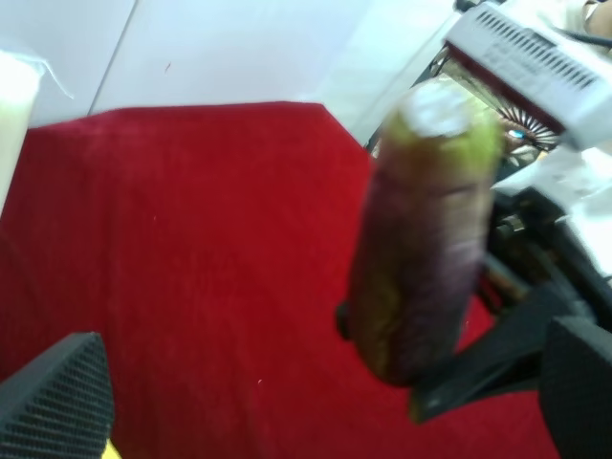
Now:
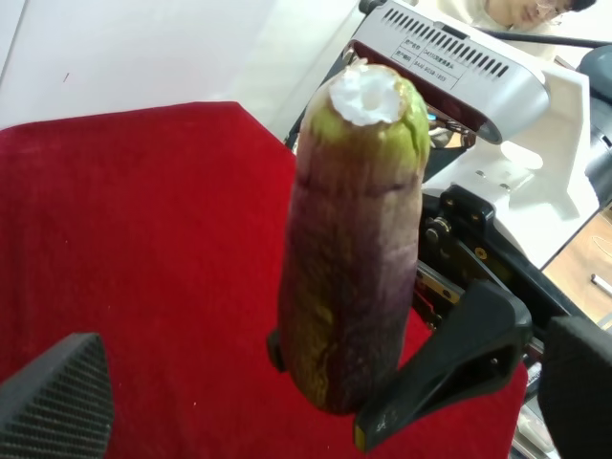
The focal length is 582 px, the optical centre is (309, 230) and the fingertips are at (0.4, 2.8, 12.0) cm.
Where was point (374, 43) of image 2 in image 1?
[464, 44]
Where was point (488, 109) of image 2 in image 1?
[570, 117]
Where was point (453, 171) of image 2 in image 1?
[533, 173]
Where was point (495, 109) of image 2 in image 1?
[577, 118]
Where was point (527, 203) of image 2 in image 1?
[604, 210]
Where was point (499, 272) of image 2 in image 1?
[569, 274]
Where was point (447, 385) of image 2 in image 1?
[505, 375]
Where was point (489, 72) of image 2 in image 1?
[573, 82]
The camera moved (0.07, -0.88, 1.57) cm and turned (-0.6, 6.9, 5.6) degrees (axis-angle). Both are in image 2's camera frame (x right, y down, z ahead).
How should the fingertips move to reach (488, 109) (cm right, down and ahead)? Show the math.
Match in image 1: (570, 117)
Lens distortion: small
With the camera's turn undone = (570, 117) rotated by (0.6, -6.9, -5.6) degrees = (479, 95)
Parallax in y = 95 − 109 = -14 px
Pixels from centre = 95 − 230 = -135 px
Depth = (focal length × move down − pixels from centre × move ahead) ÷ parallax = (582 × (-0.88) − (-135) × 1.57) ÷ (-14) = (-512.16 − (-211.95)) ÷ (-14) = -300.21 ÷ (-14) = 21.4 cm
Right of the camera = (x − centre x) × depth ÷ focal length = (488 − 309) × 21.4 ÷ 582 = 6.6 cm
Down from the camera = (y − centre y) × depth ÷ focal length = (109 − 230) × 21.4 ÷ 582 = -4.4 cm
Offset = (right, down, depth) − fingertips = (6.6, -4.4, 21.4) − (0.4, 2.8, 12.0) = (6.2, -7.2, 9.4) cm
Is that point where the fingertips would close? no
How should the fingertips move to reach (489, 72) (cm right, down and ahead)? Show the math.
Match in image 1: (573, 82)
Lens distortion: small, but the point shifts too little to triangulate reliably
Depth by eye ≈ 21.5 cm
Right of the camera = (x − centre x) × depth ÷ focal length = (489 − 309) × 21.5 ÷ 582 = 6.6 cm
Down from the camera = (y − centre y) × depth ÷ focal length = (72 − 230) × 21.5 ÷ 582 = -5.8 cm
Offset = (right, down, depth) − fingertips = (6.6, -5.8, 21.5) − (0.4, 2.8, 12.0) = (6.2, -8.6, 9.5) cm
Is that point where the fingertips would close? no
